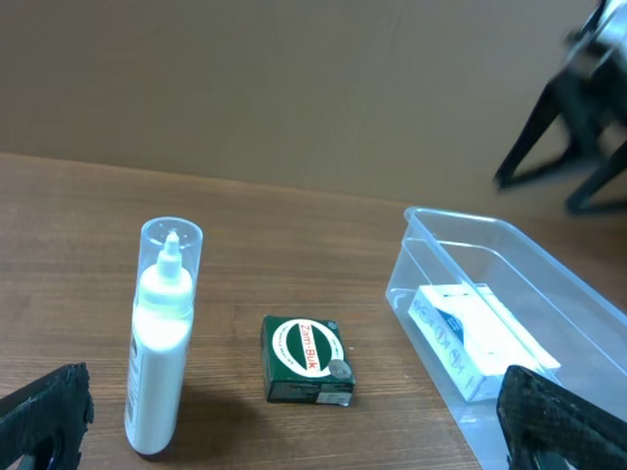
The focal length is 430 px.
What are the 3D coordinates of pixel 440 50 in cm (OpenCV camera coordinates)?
(17.2, -25.1, 58.0)

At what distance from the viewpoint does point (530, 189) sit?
0.761m

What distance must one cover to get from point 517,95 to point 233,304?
0.539 metres

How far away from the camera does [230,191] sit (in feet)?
1.899

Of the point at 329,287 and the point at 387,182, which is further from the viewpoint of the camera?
the point at 387,182

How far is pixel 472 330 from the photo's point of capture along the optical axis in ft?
1.079

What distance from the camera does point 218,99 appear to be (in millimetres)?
543

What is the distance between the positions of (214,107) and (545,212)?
2.058ft

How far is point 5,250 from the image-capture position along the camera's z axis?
364mm

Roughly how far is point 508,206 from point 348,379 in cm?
58.7

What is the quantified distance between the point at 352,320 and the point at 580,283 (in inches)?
7.88

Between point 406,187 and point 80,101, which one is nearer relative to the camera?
point 80,101

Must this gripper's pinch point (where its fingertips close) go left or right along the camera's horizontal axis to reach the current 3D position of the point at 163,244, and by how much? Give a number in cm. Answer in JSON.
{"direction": "left", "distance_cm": 6.7}

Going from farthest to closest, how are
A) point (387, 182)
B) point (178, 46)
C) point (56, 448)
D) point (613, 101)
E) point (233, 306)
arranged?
1. point (387, 182)
2. point (178, 46)
3. point (233, 306)
4. point (613, 101)
5. point (56, 448)

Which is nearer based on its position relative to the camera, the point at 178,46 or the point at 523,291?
the point at 523,291

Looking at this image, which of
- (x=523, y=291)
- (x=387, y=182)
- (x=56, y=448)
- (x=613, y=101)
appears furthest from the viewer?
(x=387, y=182)

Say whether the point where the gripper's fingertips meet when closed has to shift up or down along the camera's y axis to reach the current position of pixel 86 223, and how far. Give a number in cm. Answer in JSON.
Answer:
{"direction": "up", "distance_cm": 4.5}

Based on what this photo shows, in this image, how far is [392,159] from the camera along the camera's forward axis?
2.151 ft

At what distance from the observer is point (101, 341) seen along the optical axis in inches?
12.11

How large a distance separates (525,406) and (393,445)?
0.783 ft

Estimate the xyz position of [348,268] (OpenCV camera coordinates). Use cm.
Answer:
(3.9, 3.8, 48.4)

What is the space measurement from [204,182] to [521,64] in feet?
1.593

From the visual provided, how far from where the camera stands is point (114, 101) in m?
0.513

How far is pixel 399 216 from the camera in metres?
0.653

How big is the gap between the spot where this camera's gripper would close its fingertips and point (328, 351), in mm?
233

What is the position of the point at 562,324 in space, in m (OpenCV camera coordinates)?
(0.219, 0.079, 0.380)

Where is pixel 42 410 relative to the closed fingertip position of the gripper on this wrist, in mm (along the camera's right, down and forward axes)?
(-46, -1, -19)
